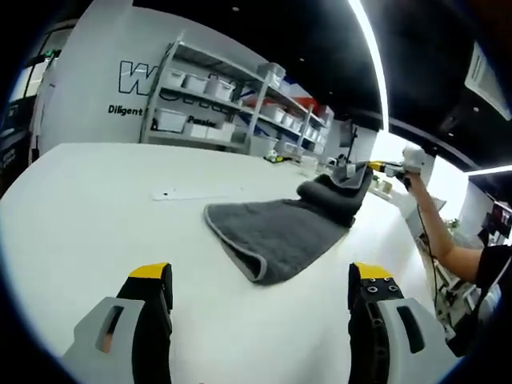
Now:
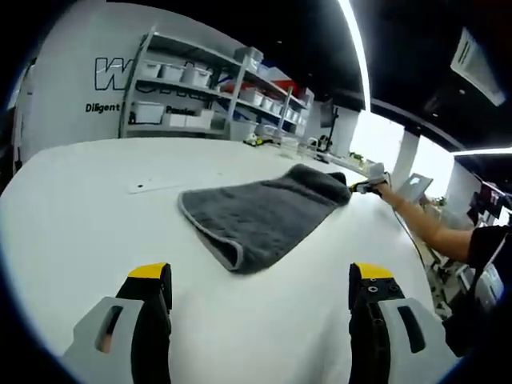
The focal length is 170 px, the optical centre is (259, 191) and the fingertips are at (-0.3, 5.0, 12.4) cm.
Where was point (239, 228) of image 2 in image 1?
[262, 243]
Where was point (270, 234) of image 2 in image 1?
[290, 249]
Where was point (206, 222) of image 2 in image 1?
[232, 235]
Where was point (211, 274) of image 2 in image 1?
[234, 285]
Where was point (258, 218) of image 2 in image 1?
[280, 235]
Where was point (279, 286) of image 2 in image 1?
[295, 297]
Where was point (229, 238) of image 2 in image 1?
[253, 251]
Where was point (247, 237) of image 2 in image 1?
[269, 251]
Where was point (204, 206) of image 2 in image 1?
[229, 219]
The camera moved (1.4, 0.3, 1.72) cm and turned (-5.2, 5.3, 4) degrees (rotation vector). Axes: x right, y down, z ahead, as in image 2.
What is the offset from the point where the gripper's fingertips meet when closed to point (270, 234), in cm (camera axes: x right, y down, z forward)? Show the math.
Match in image 1: (290, 249)
Lens distortion: small
Without the rotation = (290, 249) rotated by (5.2, -5.3, -4) degrees = (277, 230)
Shift in x = 277 - 270 = 7 px, too small to triangulate
Estimated depth ≈ 24.9 cm
Right of the camera = (x - centre x) × depth / focal length = (270 - 259) × 24.9 / 170 = 1.6 cm
Down from the camera = (y - centre y) × depth / focal length = (234 - 191) × 24.9 / 170 = 6.3 cm
From the fingertips = (right, down, depth) - fingertips = (1.6, 6.3, 24.9) - (-0.3, 5.0, 12.4) = (1.9, 1.3, 12.5) cm
Is that point where the fingertips would close? no
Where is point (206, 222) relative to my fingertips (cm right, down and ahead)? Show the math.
Match in image 1: (232, 235)
Lens distortion: too large to triangulate
Estimated depth ≈ 23.2 cm
Right of the camera ≈ -7.5 cm
Down from the camera ≈ 4.3 cm
From the fingertips = (right, down, depth) - fingertips = (-7.5, 4.3, 23.2) - (-0.3, 5.0, 12.4) = (-7.2, -0.7, 10.8) cm
Is that point where the fingertips would close? no
